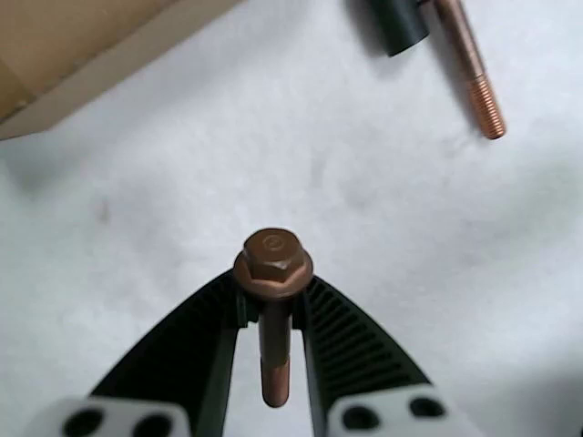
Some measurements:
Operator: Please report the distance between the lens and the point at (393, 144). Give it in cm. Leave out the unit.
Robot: 19.1
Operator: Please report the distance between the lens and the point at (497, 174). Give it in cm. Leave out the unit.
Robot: 19.5
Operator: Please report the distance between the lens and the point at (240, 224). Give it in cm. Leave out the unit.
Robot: 20.6
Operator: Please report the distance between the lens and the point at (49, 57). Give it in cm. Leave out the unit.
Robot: 18.0
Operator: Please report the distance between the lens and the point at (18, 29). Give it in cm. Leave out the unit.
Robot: 17.6
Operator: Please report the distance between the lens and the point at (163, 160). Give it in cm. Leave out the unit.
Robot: 19.6
